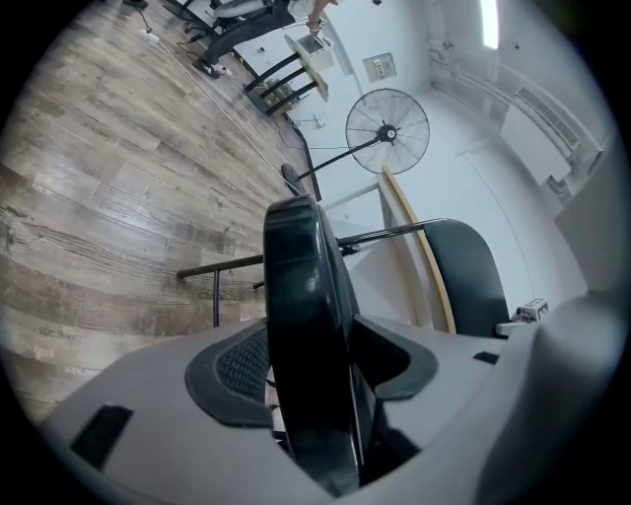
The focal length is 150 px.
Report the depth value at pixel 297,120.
7.9 ft

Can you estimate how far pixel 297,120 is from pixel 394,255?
9.9 ft

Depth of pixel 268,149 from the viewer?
4.1 ft

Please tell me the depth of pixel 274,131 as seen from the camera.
5.1 ft

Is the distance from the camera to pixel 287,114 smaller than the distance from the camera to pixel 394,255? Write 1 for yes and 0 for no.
0

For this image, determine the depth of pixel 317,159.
8.0 ft

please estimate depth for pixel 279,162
4.6 ft

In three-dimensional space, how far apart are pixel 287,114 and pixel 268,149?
6.2 ft

